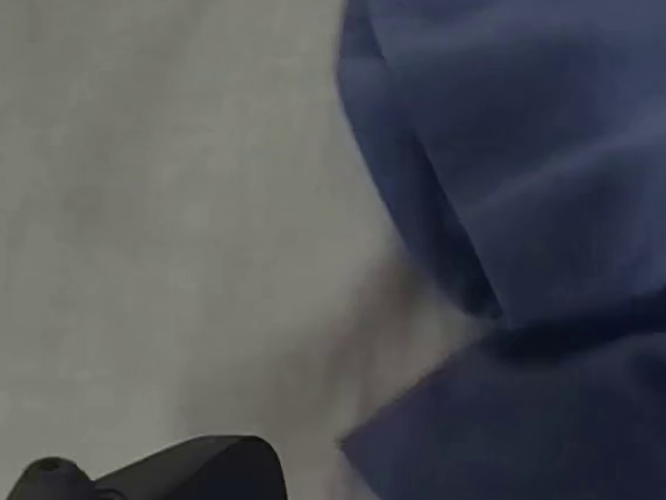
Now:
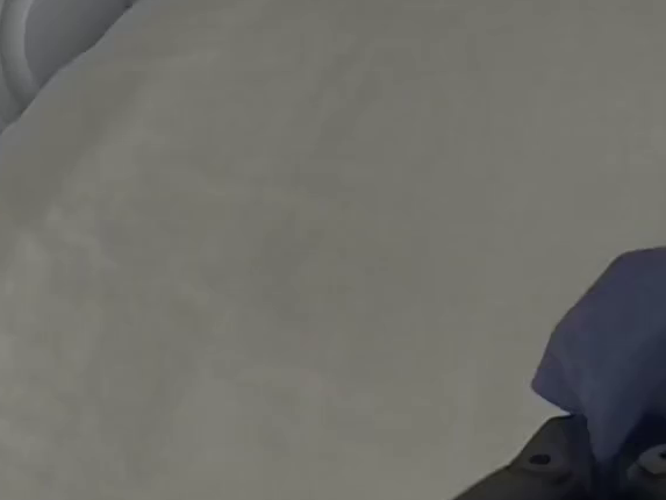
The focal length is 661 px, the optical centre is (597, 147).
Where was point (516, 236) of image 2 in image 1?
out of view
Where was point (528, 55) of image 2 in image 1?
out of view
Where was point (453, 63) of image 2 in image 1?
out of view
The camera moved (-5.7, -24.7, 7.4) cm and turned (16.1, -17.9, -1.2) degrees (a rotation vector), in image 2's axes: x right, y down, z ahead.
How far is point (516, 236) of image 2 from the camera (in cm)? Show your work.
Match in image 1: out of view, so can't triangulate
Estimated depth ≈ 35.9 cm
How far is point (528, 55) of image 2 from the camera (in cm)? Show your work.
Match in image 1: out of view, so can't triangulate
Estimated depth ≈ 48.6 cm
